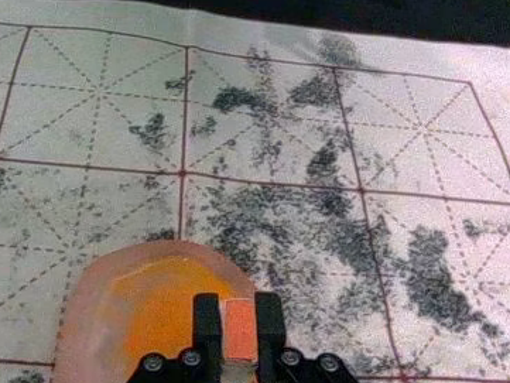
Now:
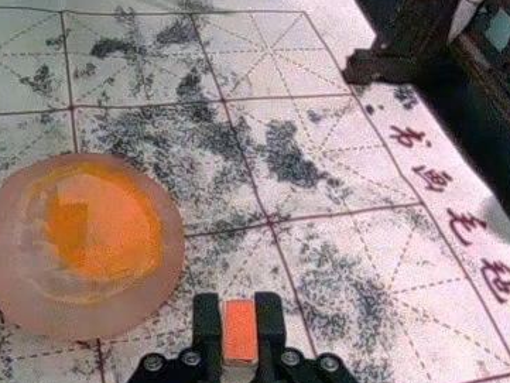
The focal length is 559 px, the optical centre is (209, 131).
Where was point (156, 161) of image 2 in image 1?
[271, 261]
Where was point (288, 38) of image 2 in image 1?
[448, 117]
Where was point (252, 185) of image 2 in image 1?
[385, 316]
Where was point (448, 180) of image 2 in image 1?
out of view
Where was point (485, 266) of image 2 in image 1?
out of view
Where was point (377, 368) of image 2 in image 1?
out of view
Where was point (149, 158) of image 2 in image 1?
[263, 255]
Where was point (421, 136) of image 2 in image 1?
out of view
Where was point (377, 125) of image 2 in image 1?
out of view
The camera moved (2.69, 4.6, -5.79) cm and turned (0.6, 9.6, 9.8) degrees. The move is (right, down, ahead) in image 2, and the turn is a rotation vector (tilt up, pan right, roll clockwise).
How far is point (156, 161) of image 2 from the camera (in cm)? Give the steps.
Match in image 1: (271, 261)
Lens distortion: small
Corrected for the turn = (271, 261) rotated by (-0.6, -9.6, -9.8) degrees = (199, 262)
Parallax in y = 262 − 161 = 101 px
Pixels from centre = 262 − 131 = 131 px
Depth = (focal length × move down − pixels from centre × move ahead) / parallax = (559 × 4.6 − 131 × (-5.79)) / 101 = (2571.4 − (-758.49)) / 101 = 3329.89 / 101 = 33.0 cm
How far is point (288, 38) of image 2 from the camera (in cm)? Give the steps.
Match in image 1: (448, 117)
Lens distortion: small
Corrected for the turn = (448, 117) rotated by (-0.6, -9.6, -9.8) degrees = (339, 93)
Parallax in y = 93 − 38 = 55 px
Pixels from centre = 93 − 131 = -38 px
Depth = (focal length × move down − pixels from centre × move ahead) / parallax = (559 × 4.6 − (-38) × (-5.79)) / 55 = (2571.4 − 220.02) / 55 = 2351.38 / 55 = 42.8 cm
